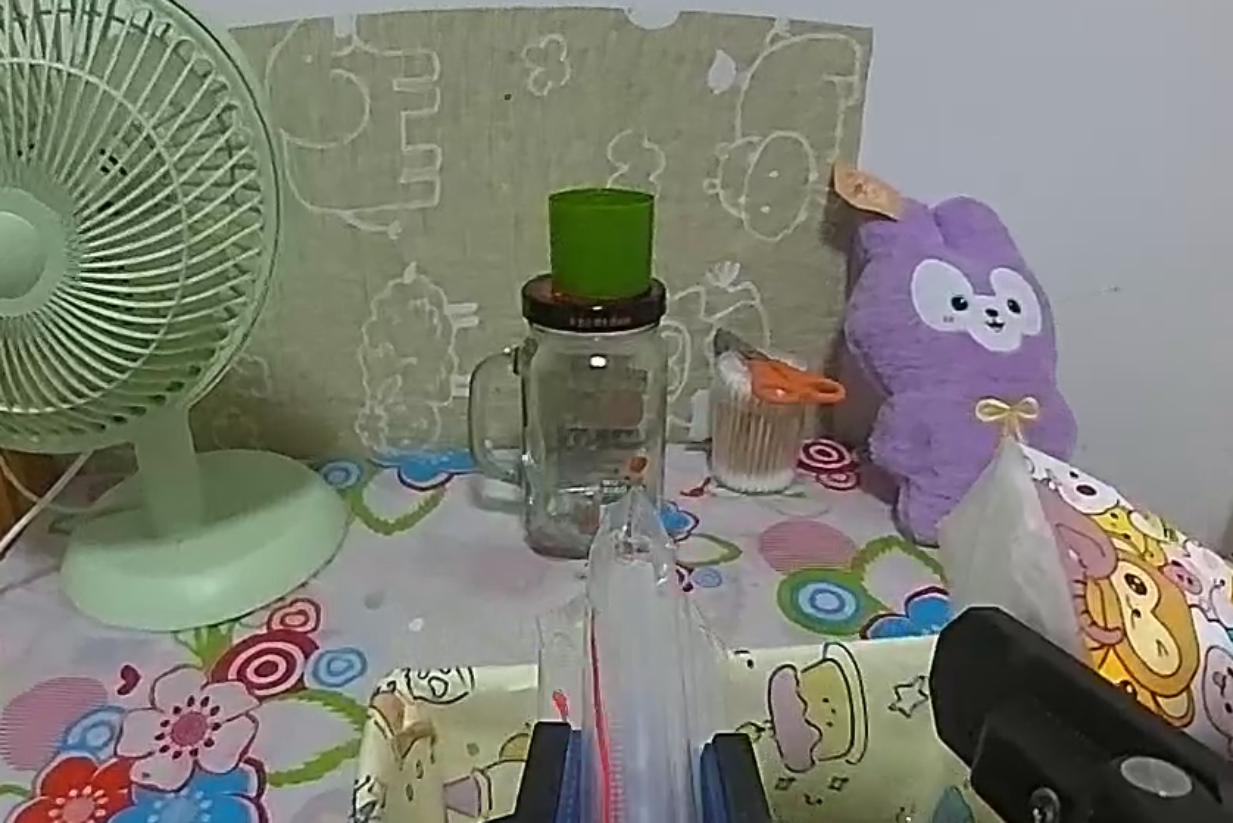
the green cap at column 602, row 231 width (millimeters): 47
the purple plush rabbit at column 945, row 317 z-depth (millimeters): 490
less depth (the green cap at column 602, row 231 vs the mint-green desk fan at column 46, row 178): mint-green desk fan
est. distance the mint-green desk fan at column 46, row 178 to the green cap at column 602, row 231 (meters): 0.25
